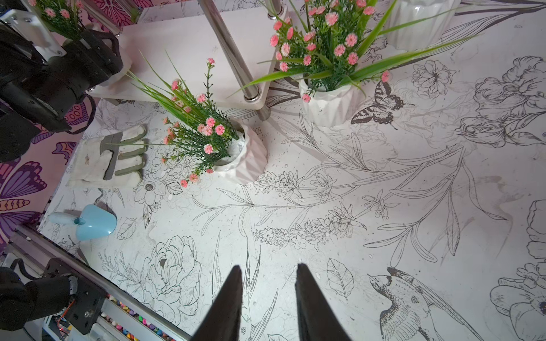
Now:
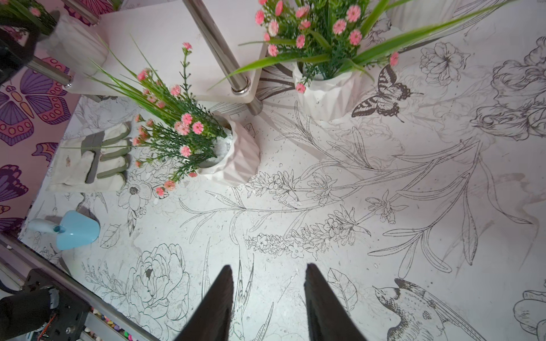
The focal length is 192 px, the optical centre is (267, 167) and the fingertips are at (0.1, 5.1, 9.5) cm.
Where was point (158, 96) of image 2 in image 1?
[185, 102]
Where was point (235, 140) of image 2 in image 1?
[247, 142]
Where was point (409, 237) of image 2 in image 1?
[400, 231]
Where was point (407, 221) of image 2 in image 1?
[398, 217]
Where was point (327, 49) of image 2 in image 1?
[329, 66]
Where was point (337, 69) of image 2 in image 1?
[338, 82]
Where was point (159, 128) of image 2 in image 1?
[183, 130]
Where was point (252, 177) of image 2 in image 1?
[260, 176]
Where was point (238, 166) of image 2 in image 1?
[249, 165]
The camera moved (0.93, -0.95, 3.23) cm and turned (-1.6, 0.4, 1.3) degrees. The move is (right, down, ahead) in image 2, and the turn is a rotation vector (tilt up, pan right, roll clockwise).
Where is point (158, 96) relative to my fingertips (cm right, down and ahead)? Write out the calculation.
Same point in image 1: (185, 102)
Lens distortion: small
With the camera's turn undone = (185, 102) rotated by (1.6, -0.4, -1.3) degrees = (181, 98)
Shift in x = 181 − 158 = 23 px
Pixels from centre = 181 − 267 = -86 px
Depth = (focal length × move right − pixels from centre × move ahead) / shift = (192 × 0.93 − (-86) × 3.23) / 23 = (178.56 − (-277.78)) / 23 = 456.34 / 23 = 19.8 cm
Right of the camera ≈ -11.3 cm
Down from the camera ≈ -6.9 cm
From the fingertips = (right, down, depth) − fingertips = (-11.3, -6.9, 19.8) − (0.1, 5.1, 9.5) = (-11.4, -12.0, 10.3) cm
Would closing now pinch that exact spot? no
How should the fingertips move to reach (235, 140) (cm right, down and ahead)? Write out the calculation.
Same point in image 1: (247, 142)
Lens distortion: small
With the camera's turn undone = (247, 142) rotated by (1.6, -0.4, -1.3) degrees = (245, 137)
Shift in x = 245 − 235 = 10 px
Pixels from centre = 245 − 267 = -22 px
Depth = (focal length × move right − pixels from centre × move ahead) / shift = (192 × 0.93 − (-22) × 3.23) / 10 = (178.56 − (-71.06)) / 10 = 249.62 / 10 = 25.0 cm
Right of the camera ≈ -4.3 cm
Down from the camera ≈ -3.2 cm
From the fingertips = (right, down, depth) − fingertips = (-4.3, -3.2, 25.0) − (0.1, 5.1, 9.5) = (-4.4, -8.3, 15.5) cm
Would closing now pinch that exact spot? no
